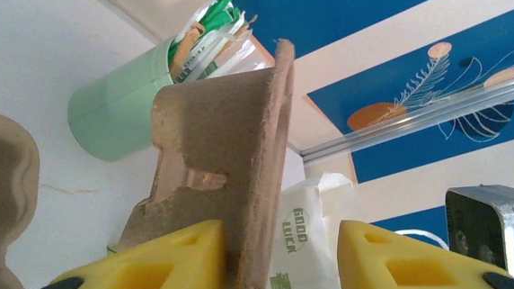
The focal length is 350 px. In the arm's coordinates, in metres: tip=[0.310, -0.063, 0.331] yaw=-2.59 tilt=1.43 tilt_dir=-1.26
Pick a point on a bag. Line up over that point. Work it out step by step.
Bag: pixel (327, 203)
Where the gripper would land: below the picture
Offset right in the picture: about 0.182 m
Offset up in the picture: about 0.133 m
Picture right, in the arm's axes = (cos(yaw), sin(yaw)) = (cos(-2.59), sin(-2.59)) = (-0.852, -0.524)
Picture up, in the arm's axes = (-sin(yaw), cos(yaw)) = (0.524, -0.852)
Move = offset right * picture right + offset up * picture up = 0.182 * (-0.852, -0.524) + 0.133 * (0.524, -0.852) = (-0.085, -0.209) m
New position = tip + move = (0.310, -0.063) + (-0.085, -0.209) = (0.225, -0.272) m
Length of the move = sqrt((-0.085)^2 + (-0.209)^2) = 0.226 m
Lined up to begin with (within 0.02 m)? 0.226 >= 0.02, so no
